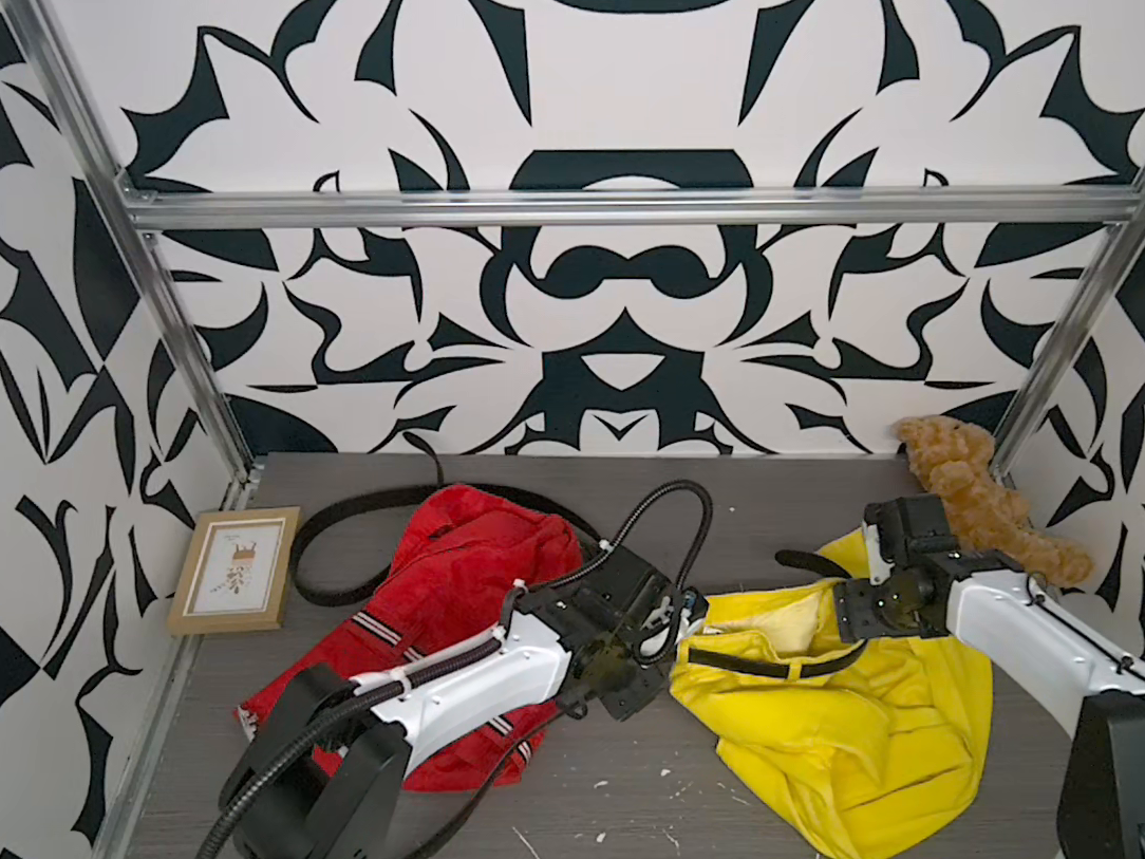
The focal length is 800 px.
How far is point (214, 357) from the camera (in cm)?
111.2
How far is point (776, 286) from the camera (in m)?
1.05
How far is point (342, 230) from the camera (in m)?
0.98
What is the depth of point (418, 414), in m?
1.20
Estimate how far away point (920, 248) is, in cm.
100.9
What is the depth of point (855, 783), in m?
0.85
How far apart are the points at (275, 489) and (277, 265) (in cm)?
33.5
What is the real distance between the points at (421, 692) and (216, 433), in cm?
82.7
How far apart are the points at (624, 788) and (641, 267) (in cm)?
63.9
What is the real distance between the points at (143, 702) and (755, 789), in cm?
77.0
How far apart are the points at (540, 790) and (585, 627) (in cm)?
33.5
